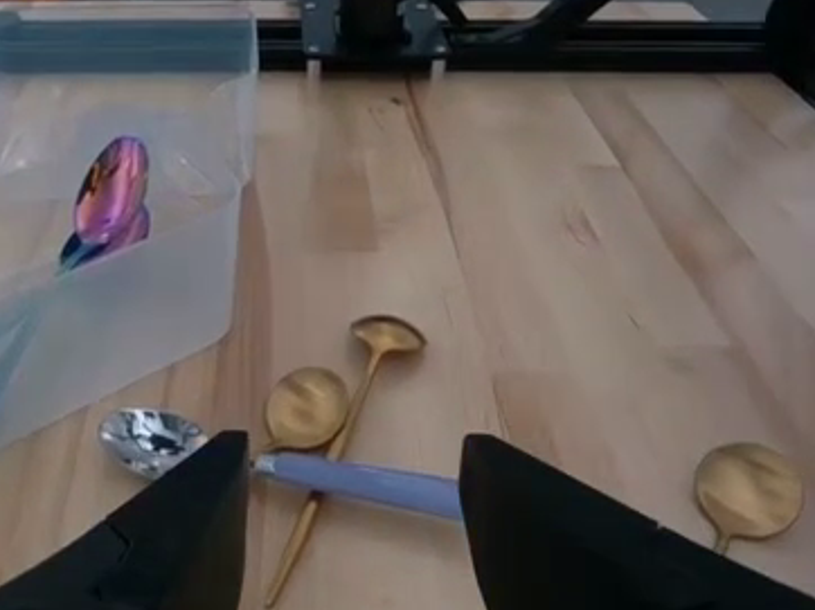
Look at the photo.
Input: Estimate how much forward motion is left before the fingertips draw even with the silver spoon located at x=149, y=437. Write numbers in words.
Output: Nineteen centimetres
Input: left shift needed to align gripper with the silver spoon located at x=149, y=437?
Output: Yes
